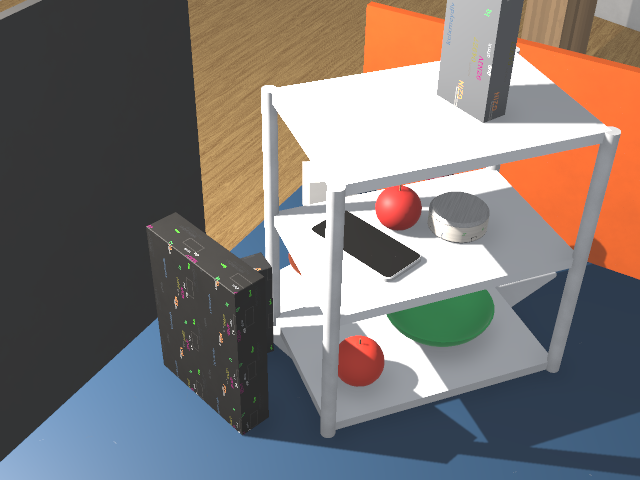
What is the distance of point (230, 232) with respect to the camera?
3.000m

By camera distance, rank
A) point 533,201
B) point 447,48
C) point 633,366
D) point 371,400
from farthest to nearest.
1. point 533,201
2. point 633,366
3. point 371,400
4. point 447,48

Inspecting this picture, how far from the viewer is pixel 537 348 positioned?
4.485 feet

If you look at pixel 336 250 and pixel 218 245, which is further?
pixel 218 245

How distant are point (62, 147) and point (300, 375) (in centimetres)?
60.6

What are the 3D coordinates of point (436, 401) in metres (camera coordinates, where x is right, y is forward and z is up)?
(0.171, 1.300, -0.237)

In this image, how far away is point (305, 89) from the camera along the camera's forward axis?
46.04 inches

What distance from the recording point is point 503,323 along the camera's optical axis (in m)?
1.410

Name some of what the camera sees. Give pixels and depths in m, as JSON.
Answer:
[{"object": "phone", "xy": [372, 248], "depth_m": 1.217}, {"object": "box", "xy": [211, 320], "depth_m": 1.159}]

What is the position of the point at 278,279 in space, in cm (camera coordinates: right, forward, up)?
(-6.4, 136.5, -6.1)

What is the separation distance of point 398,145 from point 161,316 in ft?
1.463

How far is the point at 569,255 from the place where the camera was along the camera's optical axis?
122.6 centimetres

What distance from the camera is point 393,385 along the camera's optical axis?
4.270ft

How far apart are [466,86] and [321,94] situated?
0.188 m

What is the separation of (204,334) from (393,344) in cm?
32.3

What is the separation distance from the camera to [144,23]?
1.646 meters

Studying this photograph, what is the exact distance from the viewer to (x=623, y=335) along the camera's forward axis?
1.417 metres

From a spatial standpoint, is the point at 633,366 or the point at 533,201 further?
the point at 533,201
